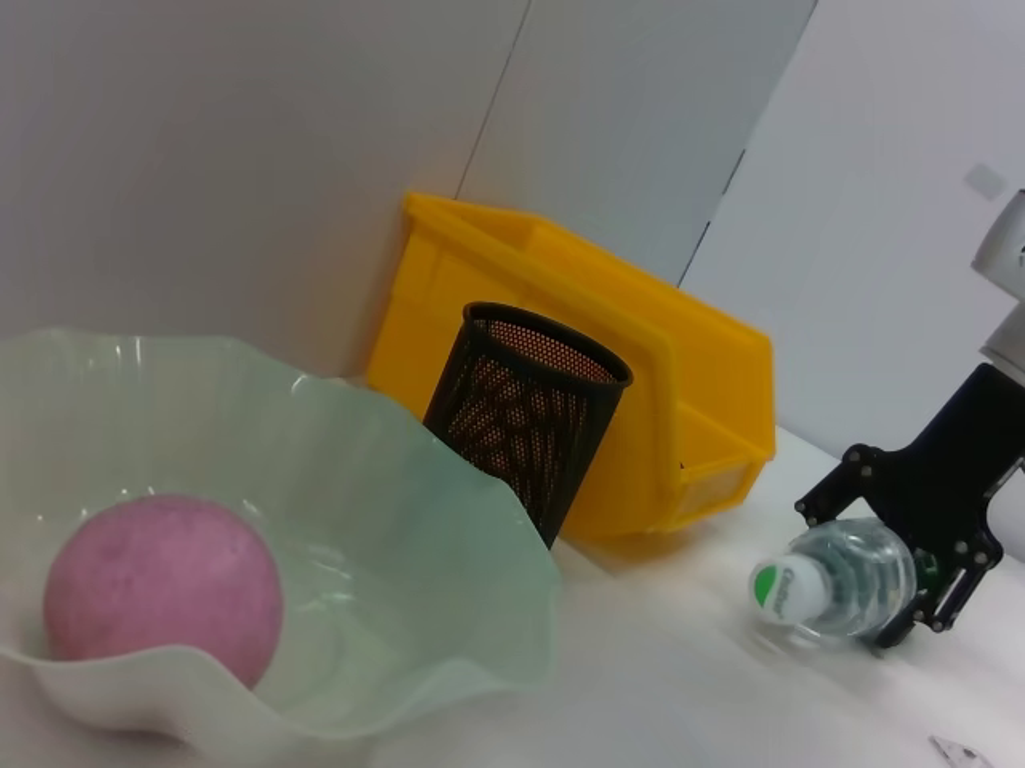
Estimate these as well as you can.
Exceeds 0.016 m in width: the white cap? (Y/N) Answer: Y
